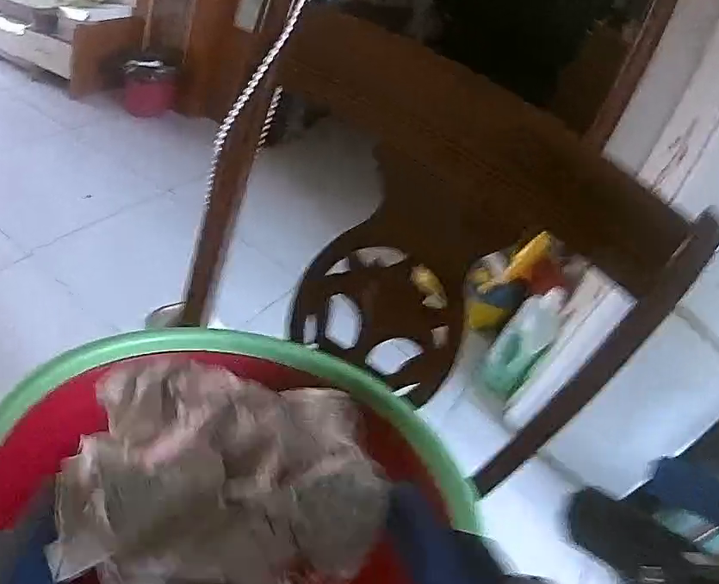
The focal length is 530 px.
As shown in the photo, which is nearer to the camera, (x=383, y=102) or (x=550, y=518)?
(x=383, y=102)

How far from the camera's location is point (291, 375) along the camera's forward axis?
0.294m

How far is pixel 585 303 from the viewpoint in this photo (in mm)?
1402

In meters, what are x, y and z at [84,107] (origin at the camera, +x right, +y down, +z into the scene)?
(-1.156, -0.855, 2.010)

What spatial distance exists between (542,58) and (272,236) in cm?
237.3

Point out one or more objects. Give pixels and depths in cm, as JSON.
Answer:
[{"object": "crumpled newspaper ball", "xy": [226, 504], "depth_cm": 10.9}]

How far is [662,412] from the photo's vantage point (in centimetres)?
131.4

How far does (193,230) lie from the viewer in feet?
5.308

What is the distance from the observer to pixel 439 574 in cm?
8.9

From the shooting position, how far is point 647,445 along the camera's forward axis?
1.371 m

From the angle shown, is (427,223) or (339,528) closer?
(339,528)

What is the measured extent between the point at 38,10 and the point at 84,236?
4.752 feet

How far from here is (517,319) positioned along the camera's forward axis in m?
1.552

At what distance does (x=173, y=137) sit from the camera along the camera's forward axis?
2019 mm

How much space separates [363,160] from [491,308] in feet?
3.481

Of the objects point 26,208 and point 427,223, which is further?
point 26,208

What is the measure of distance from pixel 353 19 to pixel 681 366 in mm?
1280

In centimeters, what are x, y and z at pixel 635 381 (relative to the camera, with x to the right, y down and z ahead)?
(78.7, 21.8, 132.8)
